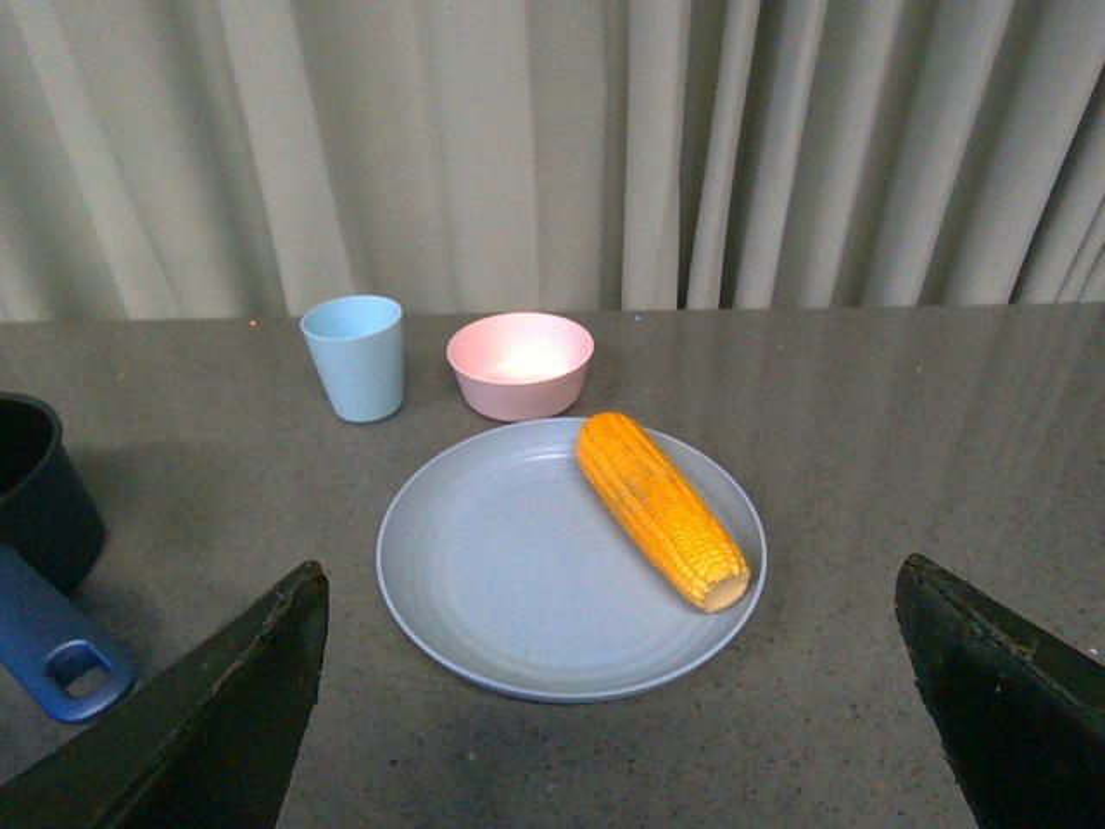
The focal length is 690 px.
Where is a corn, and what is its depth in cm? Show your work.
Location: (665, 506)
Opposite edges: (631, 536), (694, 485)
Size in the image = √((694 − 631)² + (536 − 485)²) = 81 px
Actual size ≈ 4.8 cm
Depth = focal length × actual size ÷ size in the image = 690 × 4.8 ÷ 81 = 40.9 cm
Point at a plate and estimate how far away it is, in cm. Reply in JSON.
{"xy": [503, 570], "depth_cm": 41.1}
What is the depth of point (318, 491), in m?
0.486
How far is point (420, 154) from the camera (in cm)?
65.5
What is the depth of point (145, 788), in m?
0.061
